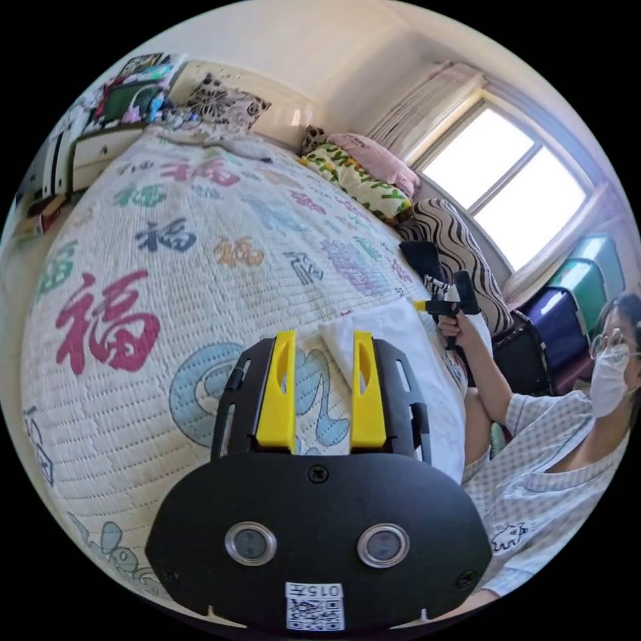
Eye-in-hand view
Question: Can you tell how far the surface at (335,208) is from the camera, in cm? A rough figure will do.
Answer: around 66 centimeters

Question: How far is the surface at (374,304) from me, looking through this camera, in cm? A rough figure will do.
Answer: around 37 centimeters

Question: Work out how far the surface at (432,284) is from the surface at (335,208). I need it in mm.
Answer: around 525 millimeters

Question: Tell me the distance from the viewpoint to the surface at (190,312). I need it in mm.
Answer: around 163 millimeters

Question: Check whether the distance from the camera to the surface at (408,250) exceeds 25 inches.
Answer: yes

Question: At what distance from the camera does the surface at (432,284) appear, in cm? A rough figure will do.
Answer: around 74 centimeters

